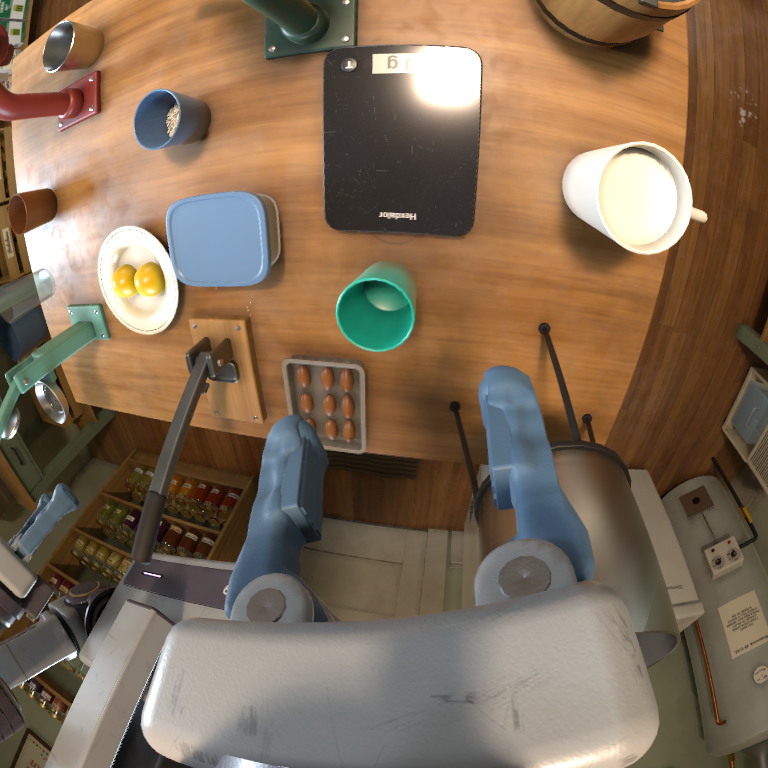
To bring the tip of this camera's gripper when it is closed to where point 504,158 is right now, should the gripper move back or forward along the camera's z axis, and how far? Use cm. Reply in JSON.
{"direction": "forward", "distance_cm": 23.0}

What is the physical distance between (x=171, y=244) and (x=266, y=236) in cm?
13.7

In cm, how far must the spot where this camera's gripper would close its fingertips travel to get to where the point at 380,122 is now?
36.0

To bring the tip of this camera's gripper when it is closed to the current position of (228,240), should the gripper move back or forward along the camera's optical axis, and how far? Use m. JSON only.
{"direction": "forward", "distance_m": 0.269}

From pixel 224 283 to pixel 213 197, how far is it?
0.346 ft

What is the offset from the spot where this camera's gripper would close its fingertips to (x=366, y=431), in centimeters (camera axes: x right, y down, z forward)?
(-3.2, 6.1, 46.3)

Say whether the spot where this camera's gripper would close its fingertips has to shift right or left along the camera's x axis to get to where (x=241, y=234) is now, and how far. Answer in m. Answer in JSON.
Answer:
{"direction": "left", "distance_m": 0.165}

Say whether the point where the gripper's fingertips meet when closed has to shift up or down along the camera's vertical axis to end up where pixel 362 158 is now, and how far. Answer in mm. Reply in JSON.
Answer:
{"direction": "up", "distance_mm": 256}

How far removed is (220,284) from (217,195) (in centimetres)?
10.9

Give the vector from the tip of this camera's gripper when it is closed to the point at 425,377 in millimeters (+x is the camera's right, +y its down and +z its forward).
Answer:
(52, -21, 395)

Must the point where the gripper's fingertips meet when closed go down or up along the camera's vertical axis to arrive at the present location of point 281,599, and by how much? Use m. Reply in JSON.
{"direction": "down", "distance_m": 0.031}

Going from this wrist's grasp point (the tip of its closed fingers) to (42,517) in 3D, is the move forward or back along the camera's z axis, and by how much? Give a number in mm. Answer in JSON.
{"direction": "forward", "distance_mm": 78}

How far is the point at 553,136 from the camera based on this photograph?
0.327m

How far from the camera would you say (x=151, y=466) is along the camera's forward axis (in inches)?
79.14

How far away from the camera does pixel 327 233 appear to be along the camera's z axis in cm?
43.1

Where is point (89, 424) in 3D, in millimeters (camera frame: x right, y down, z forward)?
(-1771, 244, 1799)

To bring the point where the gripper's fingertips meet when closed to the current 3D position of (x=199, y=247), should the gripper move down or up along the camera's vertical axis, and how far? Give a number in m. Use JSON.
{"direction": "up", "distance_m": 0.176}

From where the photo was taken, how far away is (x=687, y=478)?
158.5 cm

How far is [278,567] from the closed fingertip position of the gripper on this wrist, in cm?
6.1

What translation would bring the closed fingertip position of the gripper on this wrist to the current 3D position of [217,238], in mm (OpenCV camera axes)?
(-199, -181, 269)
